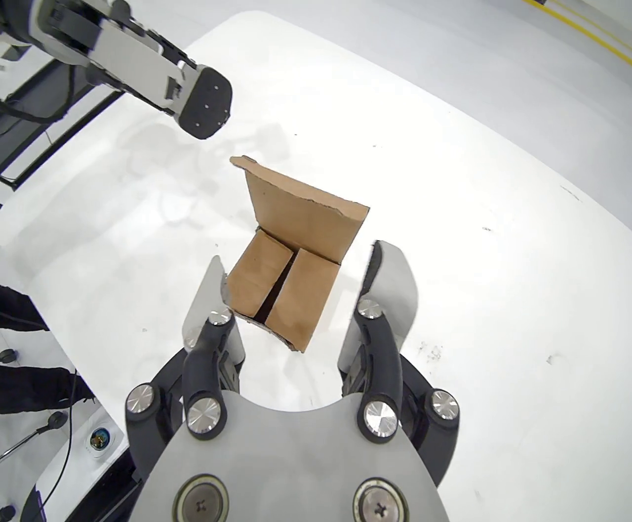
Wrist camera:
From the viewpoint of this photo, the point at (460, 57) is 122.6 cm away.
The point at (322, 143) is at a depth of 33.2 cm.
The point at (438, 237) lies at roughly 28.5 cm from the camera.
